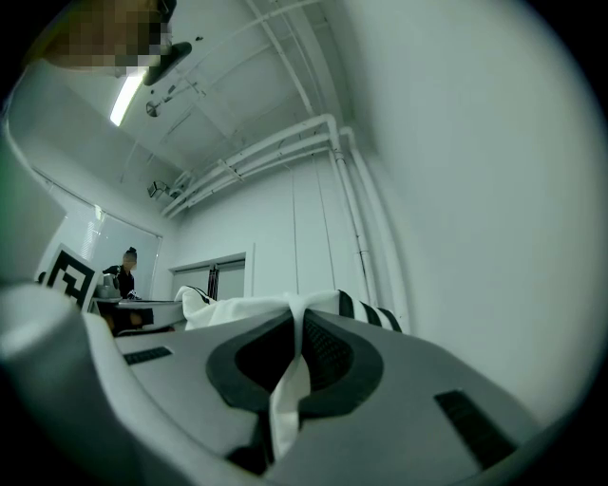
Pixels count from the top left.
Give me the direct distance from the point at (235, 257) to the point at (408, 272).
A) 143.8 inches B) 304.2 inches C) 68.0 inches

C) 68.0 inches

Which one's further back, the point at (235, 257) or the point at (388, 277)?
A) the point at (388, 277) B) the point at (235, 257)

B) the point at (235, 257)

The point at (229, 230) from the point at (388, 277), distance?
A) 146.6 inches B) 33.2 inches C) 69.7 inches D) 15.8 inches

C) 69.7 inches

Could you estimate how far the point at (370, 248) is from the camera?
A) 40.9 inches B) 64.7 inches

A) 40.9 inches

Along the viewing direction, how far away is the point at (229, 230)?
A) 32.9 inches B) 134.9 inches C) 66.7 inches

C) 66.7 inches

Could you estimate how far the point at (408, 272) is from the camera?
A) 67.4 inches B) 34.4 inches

B) 34.4 inches

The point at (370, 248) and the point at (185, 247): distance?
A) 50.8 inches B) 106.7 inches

B) 106.7 inches

